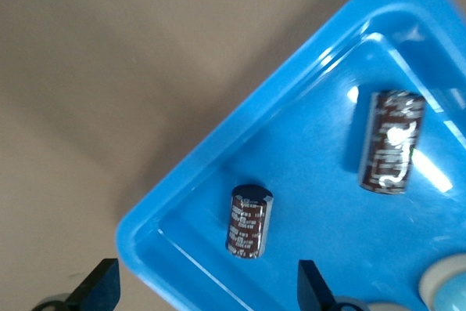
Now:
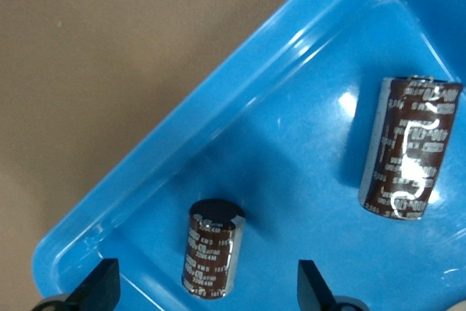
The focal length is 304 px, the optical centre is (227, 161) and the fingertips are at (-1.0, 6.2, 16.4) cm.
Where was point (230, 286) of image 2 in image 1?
[262, 249]
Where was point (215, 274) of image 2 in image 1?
[252, 239]
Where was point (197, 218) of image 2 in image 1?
[238, 197]
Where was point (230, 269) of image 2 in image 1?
[262, 235]
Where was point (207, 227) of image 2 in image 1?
[247, 204]
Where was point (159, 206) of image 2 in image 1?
[207, 191]
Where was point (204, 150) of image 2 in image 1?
[241, 149]
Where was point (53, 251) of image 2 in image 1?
[129, 229]
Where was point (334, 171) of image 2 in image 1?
[338, 161]
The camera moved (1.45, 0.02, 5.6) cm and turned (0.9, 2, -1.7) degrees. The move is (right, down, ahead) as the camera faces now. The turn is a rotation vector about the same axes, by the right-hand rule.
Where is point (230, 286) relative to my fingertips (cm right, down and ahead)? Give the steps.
Same point in image 1: (262, 249)
Lens distortion: small
Corrected for the turn = (262, 249) rotated by (-0.9, -2, 1.7) degrees = (249, 255)
Disparity in y = 255 − 286 = -31 px
Pixels from centre = 255 − 161 = 94 px
Depth = (focal length × move down − pixels from centre × move ahead) / disparity = (304 × 0.02 − 94 × 5.6) / (-31) = (6.08 − 526.4) / (-31) = -520.32 / (-31) = 16.8 cm
Right of the camera = (x − centre x) × depth / focal length = (230 − 227) × 16.8 / 304 = 0.2 cm
Down from the camera = (y − centre y) × depth / focal length = (286 − 161) × 16.8 / 304 = 6.9 cm
Offset = (right, down, depth) − fingertips = (0.2, 6.9, 16.8) − (-1.0, 6.2, 16.4) = (1.2, 0.7, 0.4) cm
Is that point where the fingertips would close? yes
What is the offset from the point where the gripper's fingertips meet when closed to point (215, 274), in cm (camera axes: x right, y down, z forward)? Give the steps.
Same point in image 1: (252, 239)
Lens distortion: small
Corrected for the turn = (252, 239) rotated by (-0.9, -2, 1.7) degrees = (239, 244)
Disparity in y = 244 − 274 = -30 px
Pixels from centre = 244 − 161 = 83 px
Depth = (focal length × move down − pixels from centre × move ahead) / disparity = (304 × 0.02 − 83 × 5.6) / (-30) = (6.08 − 464.8) / (-30) = -458.72 / (-30) = 15.3 cm
Right of the camera = (x − centre x) × depth / focal length = (215 − 227) × 15.3 / 304 = -0.6 cm
Down from the camera = (y − centre y) × depth / focal length = (274 − 161) × 15.3 / 304 = 5.7 cm
Offset = (right, down, depth) − fingertips = (-0.6, 5.7, 15.3) − (-1.0, 6.2, 16.4) = (0.4, -0.5, -1.1) cm
Is that point where the fingertips would close? yes
